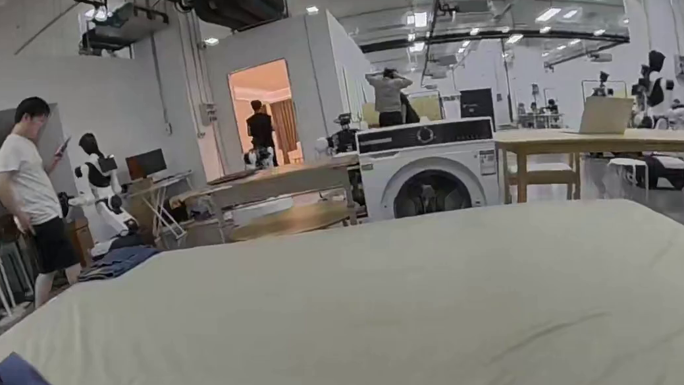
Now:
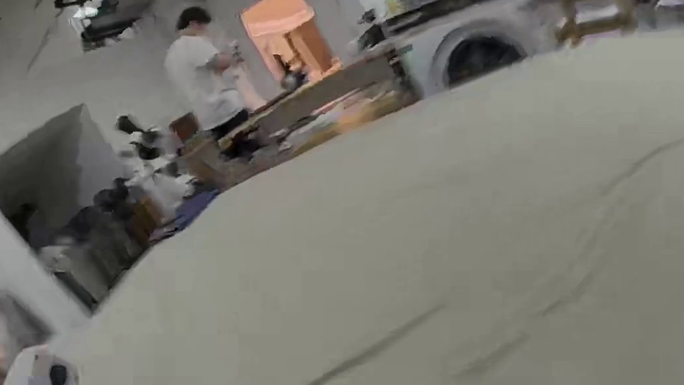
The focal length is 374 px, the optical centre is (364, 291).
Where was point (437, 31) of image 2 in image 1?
[400, 158]
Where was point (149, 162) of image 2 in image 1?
[97, 189]
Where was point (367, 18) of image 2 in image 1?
[341, 120]
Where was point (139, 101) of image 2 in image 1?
[109, 124]
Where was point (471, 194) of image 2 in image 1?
[391, 331]
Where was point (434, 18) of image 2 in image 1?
[401, 145]
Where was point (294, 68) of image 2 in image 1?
[260, 149]
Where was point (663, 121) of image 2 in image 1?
[571, 295]
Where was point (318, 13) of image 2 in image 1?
[297, 97]
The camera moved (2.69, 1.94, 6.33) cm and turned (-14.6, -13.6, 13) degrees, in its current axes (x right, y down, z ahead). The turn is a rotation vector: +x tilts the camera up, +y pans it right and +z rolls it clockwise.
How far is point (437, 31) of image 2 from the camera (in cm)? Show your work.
Same point in image 1: (400, 158)
Lens distortion: too large to triangulate
Depth ≈ 117.7 cm
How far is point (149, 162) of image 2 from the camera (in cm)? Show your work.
Same point in image 1: (97, 189)
Lens distortion: too large to triangulate
Depth ≈ 343.1 cm
